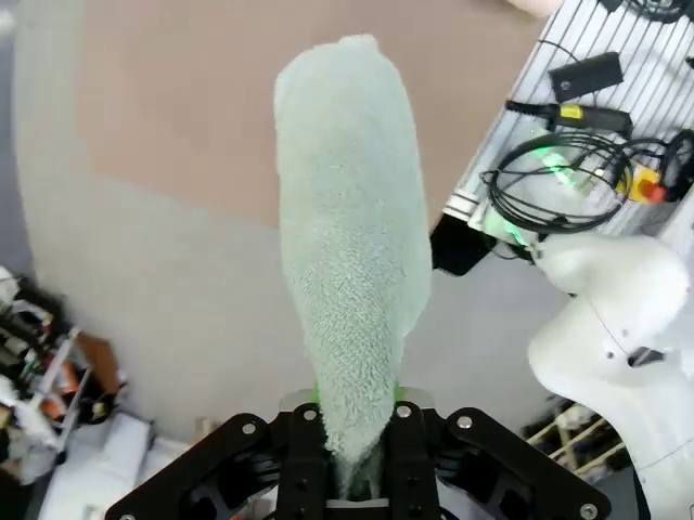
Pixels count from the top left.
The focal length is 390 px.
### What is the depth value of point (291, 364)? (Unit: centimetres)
Estimated at 224.9 centimetres.

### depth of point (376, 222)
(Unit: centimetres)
It's about 14.6 centimetres away.

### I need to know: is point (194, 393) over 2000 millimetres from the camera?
Yes

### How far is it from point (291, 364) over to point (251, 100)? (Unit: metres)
Estimated: 1.956 metres.

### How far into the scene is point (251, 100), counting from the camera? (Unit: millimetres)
Approximately 479 millimetres.

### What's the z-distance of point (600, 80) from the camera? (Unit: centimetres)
Maybe 53.2 centimetres.

